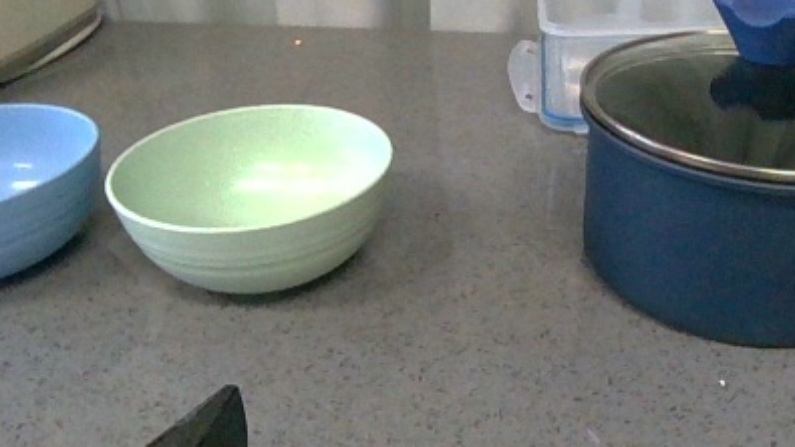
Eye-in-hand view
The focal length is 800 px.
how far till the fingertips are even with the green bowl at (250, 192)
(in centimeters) 31.6 centimeters more.
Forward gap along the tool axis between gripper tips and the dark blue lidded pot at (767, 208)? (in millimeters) 196 millimeters in the pointing direction.
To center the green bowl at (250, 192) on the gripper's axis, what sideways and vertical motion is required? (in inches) To line the gripper up with the green bowl at (250, 192) in its own frame, it should move 5.7 inches to the left and 5.3 inches down.
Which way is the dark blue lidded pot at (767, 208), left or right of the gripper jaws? Looks like right.
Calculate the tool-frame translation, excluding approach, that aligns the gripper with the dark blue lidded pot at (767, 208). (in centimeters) Move 9.6 centimeters to the right and 7.8 centimeters down.
